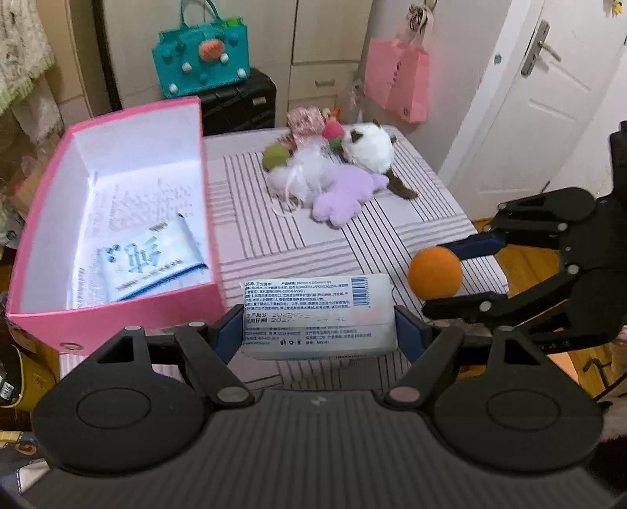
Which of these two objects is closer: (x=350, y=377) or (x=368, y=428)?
(x=368, y=428)

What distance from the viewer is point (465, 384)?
0.185 feet

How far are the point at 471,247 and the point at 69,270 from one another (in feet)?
1.358

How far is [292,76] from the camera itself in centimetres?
107.9

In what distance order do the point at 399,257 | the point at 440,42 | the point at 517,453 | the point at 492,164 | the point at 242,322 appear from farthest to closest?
the point at 492,164 > the point at 440,42 > the point at 399,257 > the point at 242,322 > the point at 517,453

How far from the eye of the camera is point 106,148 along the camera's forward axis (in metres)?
0.322

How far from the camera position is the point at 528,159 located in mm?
1018

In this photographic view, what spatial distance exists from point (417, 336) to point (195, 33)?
890 millimetres

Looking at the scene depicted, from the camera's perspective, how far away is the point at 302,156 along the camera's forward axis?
1.123ft

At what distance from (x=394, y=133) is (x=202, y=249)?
41.7cm

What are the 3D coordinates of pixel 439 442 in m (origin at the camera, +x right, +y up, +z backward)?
(0.022, -0.036, -0.040)

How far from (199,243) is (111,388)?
28.5 centimetres

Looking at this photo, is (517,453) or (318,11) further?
(318,11)

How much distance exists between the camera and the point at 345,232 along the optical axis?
362mm

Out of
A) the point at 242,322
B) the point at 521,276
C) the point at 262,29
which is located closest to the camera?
the point at 242,322

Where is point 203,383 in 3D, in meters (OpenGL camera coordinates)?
(-0.027, -0.035, -0.062)

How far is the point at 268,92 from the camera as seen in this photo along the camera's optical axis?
2.878 feet

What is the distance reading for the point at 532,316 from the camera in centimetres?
13.1

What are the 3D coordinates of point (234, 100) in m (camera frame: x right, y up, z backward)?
(-0.260, 0.450, -0.832)

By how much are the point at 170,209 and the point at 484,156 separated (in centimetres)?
104.3

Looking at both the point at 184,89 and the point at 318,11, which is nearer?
the point at 184,89

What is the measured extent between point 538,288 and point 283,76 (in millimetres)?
1197

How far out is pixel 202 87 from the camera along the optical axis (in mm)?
778
